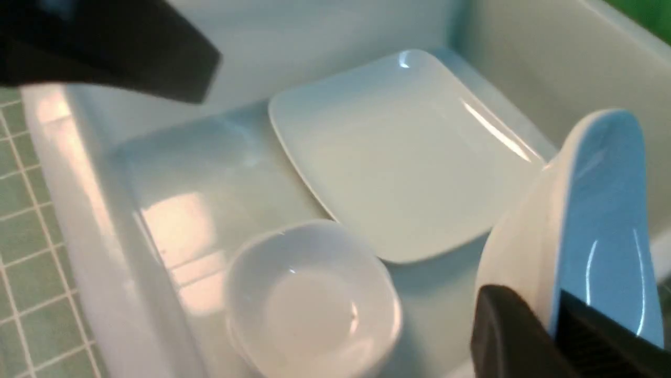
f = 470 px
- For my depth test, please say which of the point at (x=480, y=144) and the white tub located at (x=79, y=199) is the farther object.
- The point at (x=480, y=144).
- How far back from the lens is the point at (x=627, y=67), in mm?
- 455 millimeters.
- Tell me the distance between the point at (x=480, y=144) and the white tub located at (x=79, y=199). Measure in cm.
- 38.2 centimeters.
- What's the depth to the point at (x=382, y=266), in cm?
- 37.6 centimeters.
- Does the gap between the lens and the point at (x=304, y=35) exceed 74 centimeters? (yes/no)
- No.
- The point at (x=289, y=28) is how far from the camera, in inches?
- 19.4 inches.
